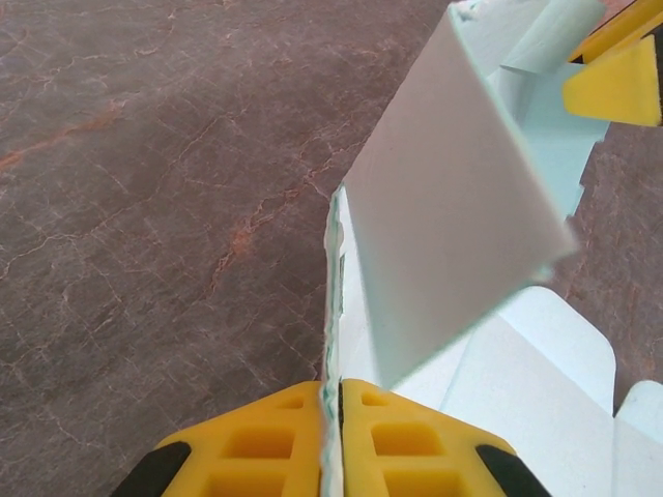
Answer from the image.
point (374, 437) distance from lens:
69 millimeters
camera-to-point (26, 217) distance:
177 millimeters
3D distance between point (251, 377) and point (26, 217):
121 millimeters
